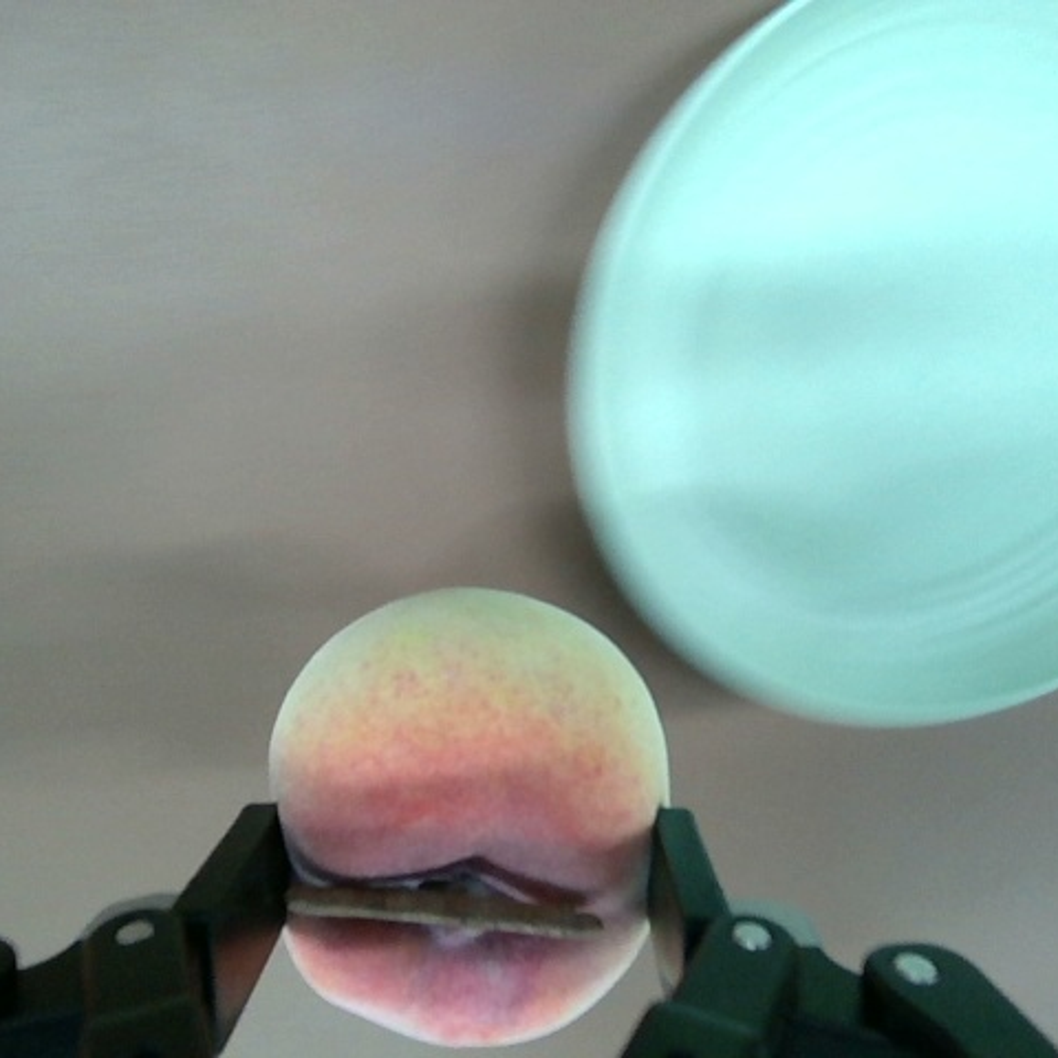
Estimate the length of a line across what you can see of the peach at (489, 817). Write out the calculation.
Actual span ≈ 6.4 cm
Edges: (281, 817), (653, 817)
Span in pixels = 653 - 281 = 372 px
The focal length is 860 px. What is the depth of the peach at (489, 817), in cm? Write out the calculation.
Depth = focal length · actual span / span in pixels = 860 · 6.4 / 372 = 14.8 cm
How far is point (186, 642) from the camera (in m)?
0.289
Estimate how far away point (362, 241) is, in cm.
24.9
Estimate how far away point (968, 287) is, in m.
0.256
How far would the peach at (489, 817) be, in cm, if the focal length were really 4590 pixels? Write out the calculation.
Depth = focal length · actual span / span in pixels = 4590 · 6.4 / 372 = 79.0 cm
